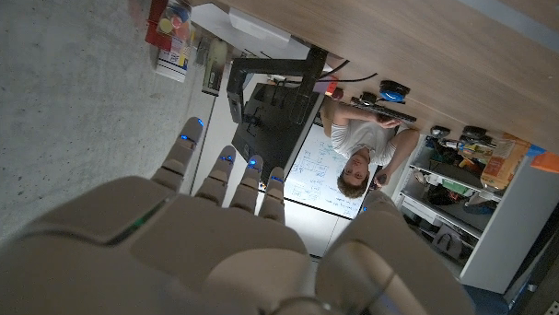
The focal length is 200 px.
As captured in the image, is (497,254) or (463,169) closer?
(497,254)

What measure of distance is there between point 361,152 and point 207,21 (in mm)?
1088

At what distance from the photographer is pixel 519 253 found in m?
1.356

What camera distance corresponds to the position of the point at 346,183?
4.450ft

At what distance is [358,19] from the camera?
11.61 inches

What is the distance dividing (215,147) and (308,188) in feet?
3.403

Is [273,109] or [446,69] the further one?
[273,109]

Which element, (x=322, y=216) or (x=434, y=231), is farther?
(x=322, y=216)

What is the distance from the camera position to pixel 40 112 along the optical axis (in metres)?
0.419

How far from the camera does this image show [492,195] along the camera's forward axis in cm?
148.3

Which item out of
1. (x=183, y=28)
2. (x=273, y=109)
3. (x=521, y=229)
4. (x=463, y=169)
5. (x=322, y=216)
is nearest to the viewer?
(x=183, y=28)

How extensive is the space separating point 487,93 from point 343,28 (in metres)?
0.275

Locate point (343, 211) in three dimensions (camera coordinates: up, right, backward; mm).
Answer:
(-519, 669, -2110)

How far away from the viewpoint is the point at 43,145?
1.458 ft

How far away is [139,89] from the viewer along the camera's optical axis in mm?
734

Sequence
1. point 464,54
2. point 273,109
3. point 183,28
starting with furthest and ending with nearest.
1. point 273,109
2. point 183,28
3. point 464,54

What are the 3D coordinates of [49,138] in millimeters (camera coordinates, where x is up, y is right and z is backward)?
(38, -511, -452)

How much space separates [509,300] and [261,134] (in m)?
1.975

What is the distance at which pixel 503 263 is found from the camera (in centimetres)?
136.2

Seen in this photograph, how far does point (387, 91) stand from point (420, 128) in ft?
2.161

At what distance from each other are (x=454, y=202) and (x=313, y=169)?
1213 millimetres

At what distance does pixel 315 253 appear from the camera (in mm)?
2376

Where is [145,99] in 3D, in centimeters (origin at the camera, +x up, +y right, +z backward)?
(21.0, -52.0, -79.7)
